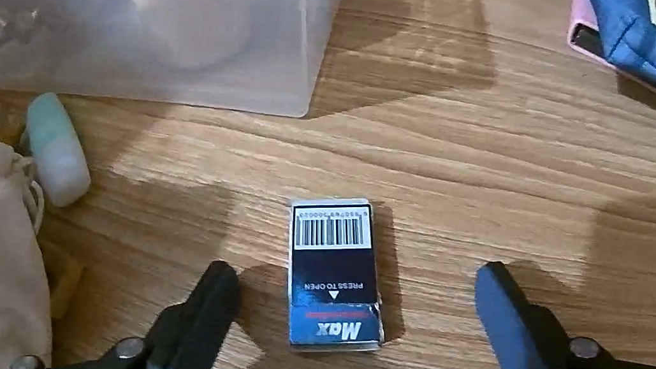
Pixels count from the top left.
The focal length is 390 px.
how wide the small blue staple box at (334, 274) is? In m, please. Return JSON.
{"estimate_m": 0.027}
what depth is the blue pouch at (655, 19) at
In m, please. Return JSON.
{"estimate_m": 0.126}
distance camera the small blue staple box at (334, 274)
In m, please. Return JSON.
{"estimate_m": 0.115}
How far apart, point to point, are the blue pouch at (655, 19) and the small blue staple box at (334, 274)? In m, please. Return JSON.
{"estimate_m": 0.169}
